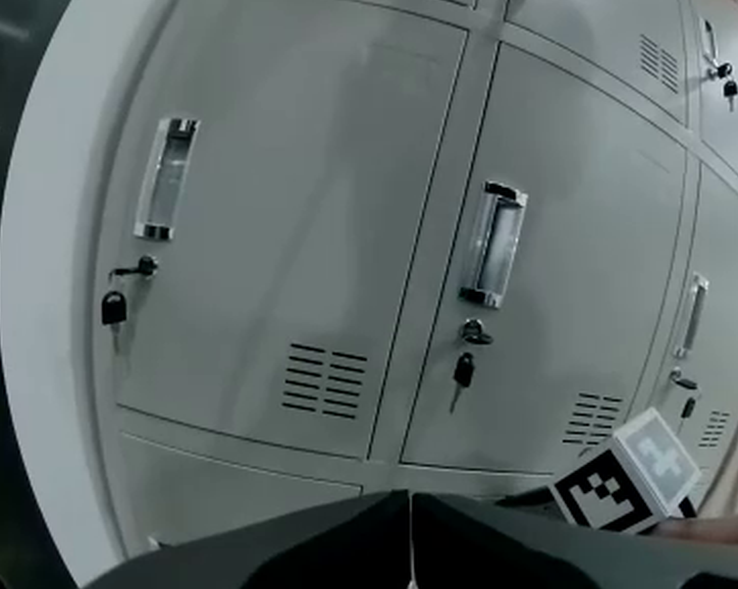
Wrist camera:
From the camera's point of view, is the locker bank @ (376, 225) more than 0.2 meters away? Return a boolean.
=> true
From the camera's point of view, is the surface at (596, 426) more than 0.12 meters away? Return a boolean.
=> true
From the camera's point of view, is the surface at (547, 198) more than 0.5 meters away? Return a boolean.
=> false
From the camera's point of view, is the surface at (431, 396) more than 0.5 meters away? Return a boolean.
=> false
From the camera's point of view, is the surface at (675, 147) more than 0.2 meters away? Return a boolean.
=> true
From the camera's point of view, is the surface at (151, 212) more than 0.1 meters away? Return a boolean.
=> true
